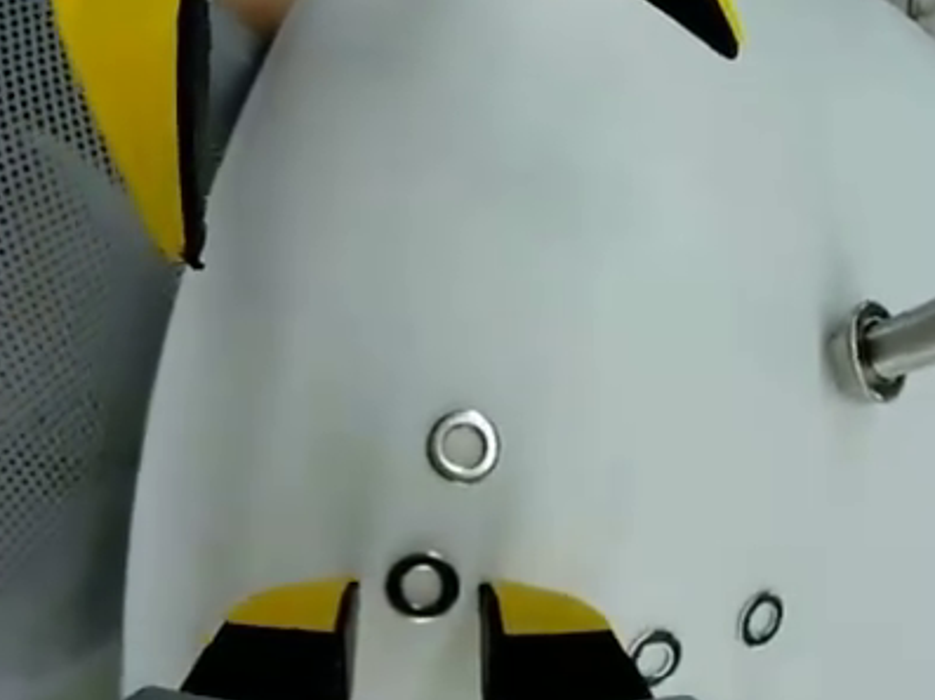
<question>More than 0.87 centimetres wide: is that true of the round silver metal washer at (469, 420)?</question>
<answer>yes</answer>
